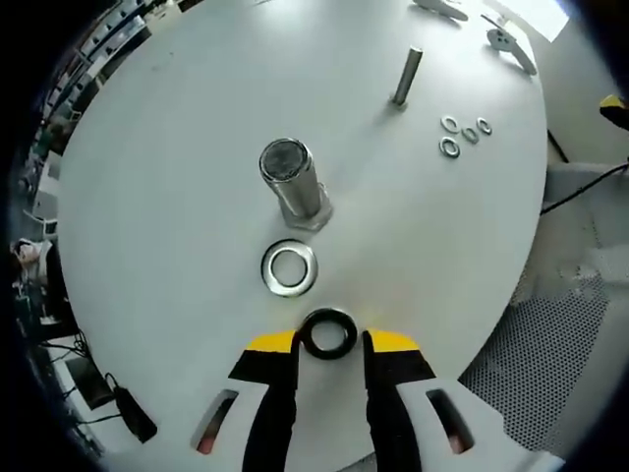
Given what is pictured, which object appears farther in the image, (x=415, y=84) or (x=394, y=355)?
(x=415, y=84)

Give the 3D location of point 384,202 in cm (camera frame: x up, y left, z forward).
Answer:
(2.5, -3.7, 13.5)

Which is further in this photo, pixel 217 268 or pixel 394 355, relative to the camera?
pixel 217 268

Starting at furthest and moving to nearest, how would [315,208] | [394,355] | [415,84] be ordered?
[415,84] → [315,208] → [394,355]

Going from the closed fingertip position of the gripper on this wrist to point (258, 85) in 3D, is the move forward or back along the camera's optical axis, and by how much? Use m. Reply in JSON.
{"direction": "forward", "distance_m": 0.025}

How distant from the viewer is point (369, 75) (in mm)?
149

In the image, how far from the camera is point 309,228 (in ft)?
0.436

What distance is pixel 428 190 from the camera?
5.33 inches

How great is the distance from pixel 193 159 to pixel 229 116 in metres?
0.050

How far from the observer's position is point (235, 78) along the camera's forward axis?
153 millimetres

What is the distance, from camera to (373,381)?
0.210 feet

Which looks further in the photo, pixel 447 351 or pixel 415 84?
pixel 415 84

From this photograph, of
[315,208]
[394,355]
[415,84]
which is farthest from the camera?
[415,84]

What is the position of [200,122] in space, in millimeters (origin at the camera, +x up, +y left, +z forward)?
(112, 123, 146)

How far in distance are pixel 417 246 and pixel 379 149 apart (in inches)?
2.91

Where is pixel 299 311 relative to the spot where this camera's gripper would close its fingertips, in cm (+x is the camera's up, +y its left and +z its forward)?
(0.5, 1.7, 0.3)

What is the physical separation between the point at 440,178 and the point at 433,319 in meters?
0.103

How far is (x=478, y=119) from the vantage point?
143 mm

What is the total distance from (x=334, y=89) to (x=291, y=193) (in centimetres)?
13.0

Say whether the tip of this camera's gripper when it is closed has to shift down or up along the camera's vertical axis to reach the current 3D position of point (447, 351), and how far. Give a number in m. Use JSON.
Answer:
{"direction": "down", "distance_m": 0.034}

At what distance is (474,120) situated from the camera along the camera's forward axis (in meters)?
0.144

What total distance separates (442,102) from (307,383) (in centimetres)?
26.5

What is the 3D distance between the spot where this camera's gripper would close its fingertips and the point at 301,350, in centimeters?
2.8

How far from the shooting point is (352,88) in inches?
5.78

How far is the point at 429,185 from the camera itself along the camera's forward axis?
136mm

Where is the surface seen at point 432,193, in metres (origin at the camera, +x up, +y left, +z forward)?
(0.034, -0.075, 0.135)

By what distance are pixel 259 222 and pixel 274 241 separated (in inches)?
0.66
